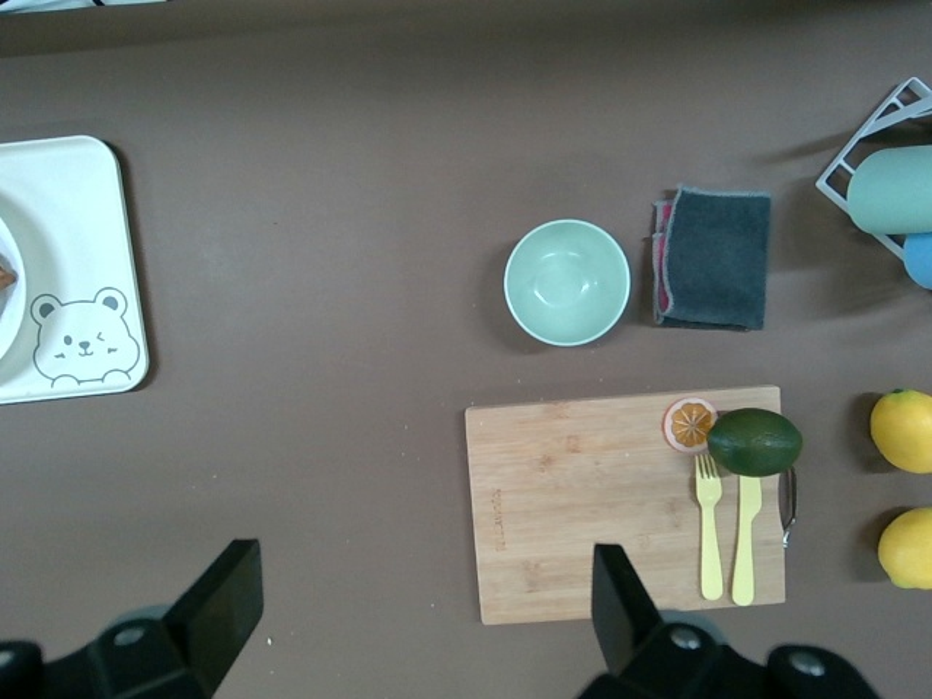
[request] Is the gripper going to be short of the tan board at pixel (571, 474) even after moving 760 millimeters in the direction it points?
A. Yes
B. No
[reply] B
[request] How far left or right of the fingertips is the tan board?
A. 121 millimeters left
B. 121 millimeters right
[reply] B
